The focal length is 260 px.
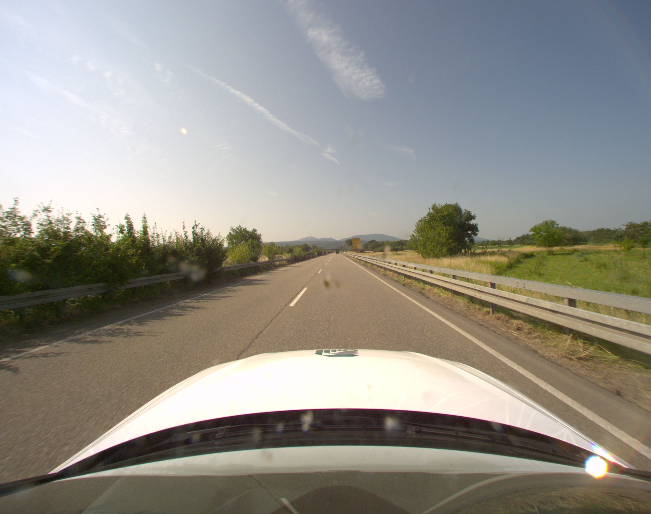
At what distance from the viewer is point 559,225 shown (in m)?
50.4

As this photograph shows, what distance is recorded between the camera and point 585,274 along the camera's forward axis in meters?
20.4

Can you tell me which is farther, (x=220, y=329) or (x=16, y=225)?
(x=16, y=225)

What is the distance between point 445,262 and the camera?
2899 centimetres

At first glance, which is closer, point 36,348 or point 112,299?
point 36,348

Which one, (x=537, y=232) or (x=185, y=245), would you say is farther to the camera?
(x=537, y=232)

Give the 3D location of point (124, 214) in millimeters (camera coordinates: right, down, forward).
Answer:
(-7198, -1526, 9531)

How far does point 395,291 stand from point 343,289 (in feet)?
6.62

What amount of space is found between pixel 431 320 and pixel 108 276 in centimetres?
894

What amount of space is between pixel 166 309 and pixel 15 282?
290cm

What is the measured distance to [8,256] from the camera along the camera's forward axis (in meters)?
5.52

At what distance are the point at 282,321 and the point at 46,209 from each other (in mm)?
7209

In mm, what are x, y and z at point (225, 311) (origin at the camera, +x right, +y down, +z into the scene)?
(-2627, 1422, 6994)

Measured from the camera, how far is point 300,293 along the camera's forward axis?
383 inches

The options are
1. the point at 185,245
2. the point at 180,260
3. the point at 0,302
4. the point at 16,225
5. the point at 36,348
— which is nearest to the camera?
the point at 36,348

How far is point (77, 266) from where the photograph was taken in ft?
23.2

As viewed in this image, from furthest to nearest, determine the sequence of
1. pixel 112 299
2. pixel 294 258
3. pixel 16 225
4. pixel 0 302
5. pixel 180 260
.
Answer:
pixel 294 258, pixel 180 260, pixel 112 299, pixel 16 225, pixel 0 302

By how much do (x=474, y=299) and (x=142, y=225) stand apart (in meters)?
11.4

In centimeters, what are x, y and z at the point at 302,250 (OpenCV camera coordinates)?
(-431, -122, 5095)

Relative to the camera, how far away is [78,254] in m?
6.78

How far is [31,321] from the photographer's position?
6.34 metres

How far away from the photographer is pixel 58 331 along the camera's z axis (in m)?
5.80

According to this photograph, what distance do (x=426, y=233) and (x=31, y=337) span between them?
131 feet
